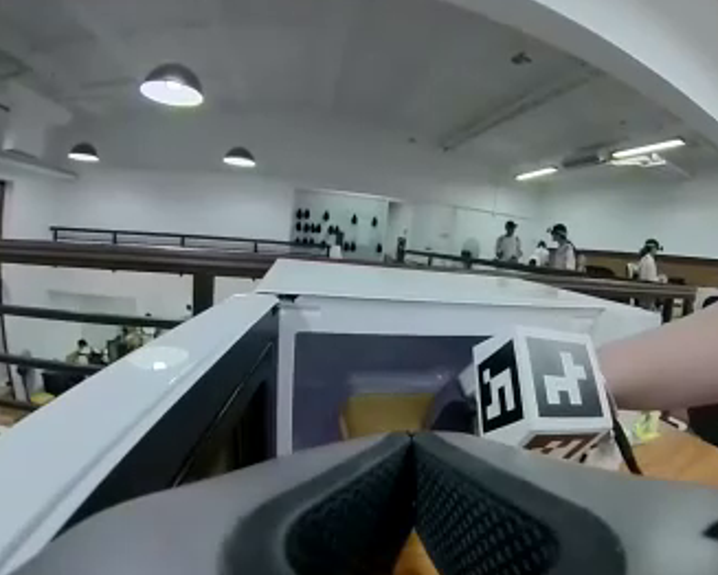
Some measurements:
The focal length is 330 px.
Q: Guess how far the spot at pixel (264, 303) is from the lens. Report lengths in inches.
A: About 9.0 in
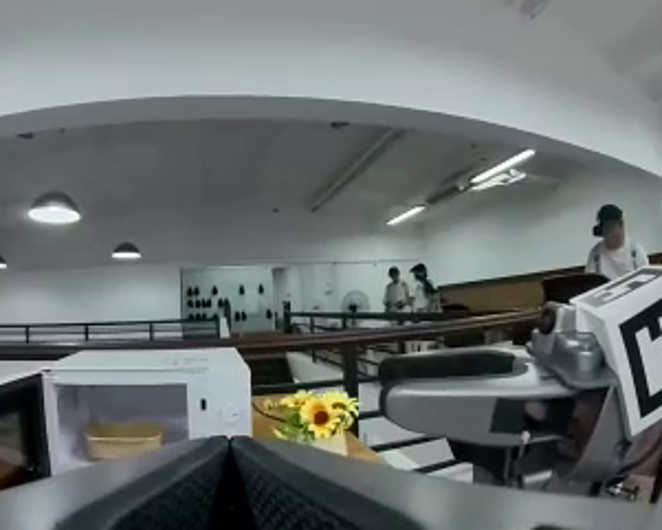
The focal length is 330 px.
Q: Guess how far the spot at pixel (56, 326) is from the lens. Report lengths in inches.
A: About 164.3 in
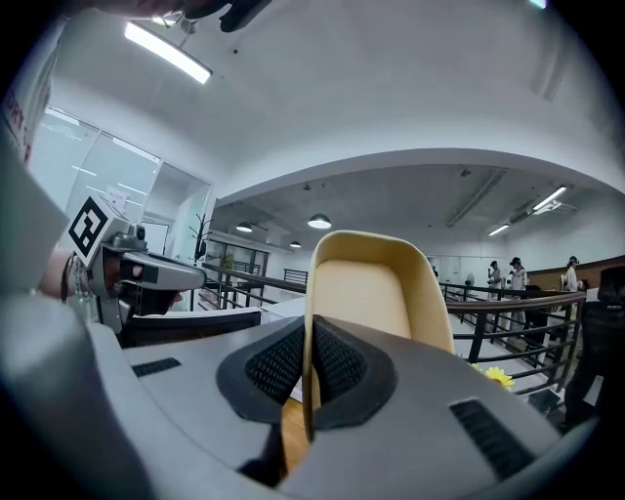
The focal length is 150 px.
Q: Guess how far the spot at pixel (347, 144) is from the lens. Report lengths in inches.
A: About 46.6 in
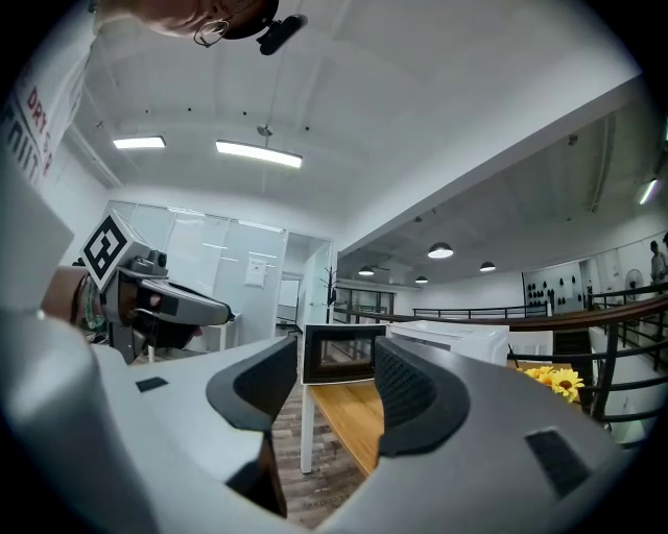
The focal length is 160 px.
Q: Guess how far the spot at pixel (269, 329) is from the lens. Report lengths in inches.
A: About 96.2 in
